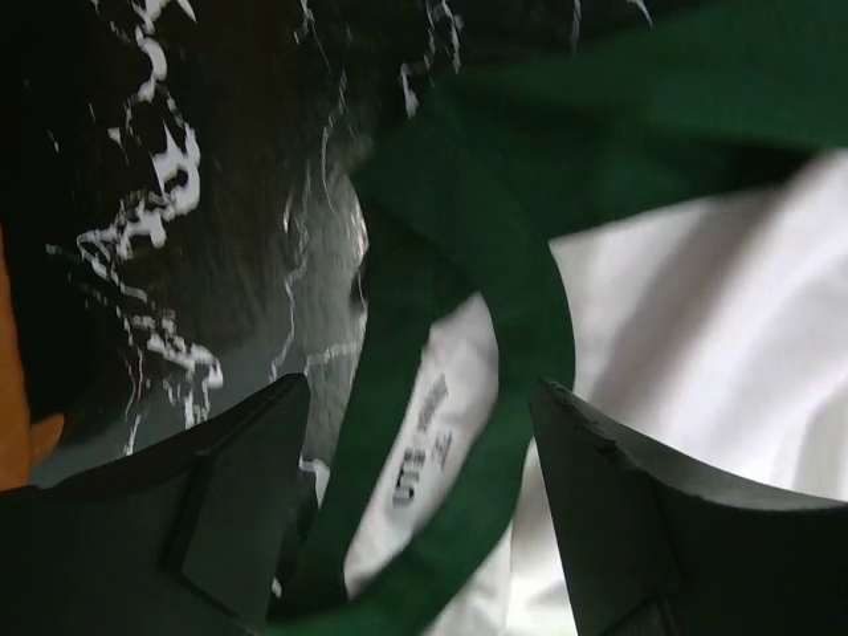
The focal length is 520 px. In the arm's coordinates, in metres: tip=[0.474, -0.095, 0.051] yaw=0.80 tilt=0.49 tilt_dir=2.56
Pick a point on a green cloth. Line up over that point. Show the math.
Green cloth: at (713, 100)
Where the gripper would land: (429, 342)
Offset right in the image ≈ 0.073 m
Offset up in the image ≈ 0.080 m
Image right, in the arm's axes = (cos(yaw), sin(yaw)) = (cos(0.80), sin(0.80)) = (0.697, 0.717)
Image up, in the arm's axes = (-sin(yaw), cos(yaw)) = (-0.717, 0.697)
Move = offset right * image right + offset up * image up = 0.073 * (0.697, 0.717) + 0.080 * (-0.717, 0.697) = (-0.006, 0.108) m
Goal = tip + move = (0.474, -0.095) + (-0.006, 0.108) = (0.468, 0.013) m
Distance to move = sqrt((-0.006)^2 + 0.108^2) = 0.108 m
Lined up to begin with (within 0.02 m)? 0.108 >= 0.02, so no
